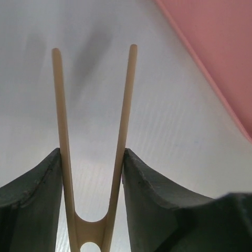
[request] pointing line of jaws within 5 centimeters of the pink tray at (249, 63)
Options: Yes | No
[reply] No
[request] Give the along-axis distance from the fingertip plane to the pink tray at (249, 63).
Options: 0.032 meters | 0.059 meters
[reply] 0.059 meters
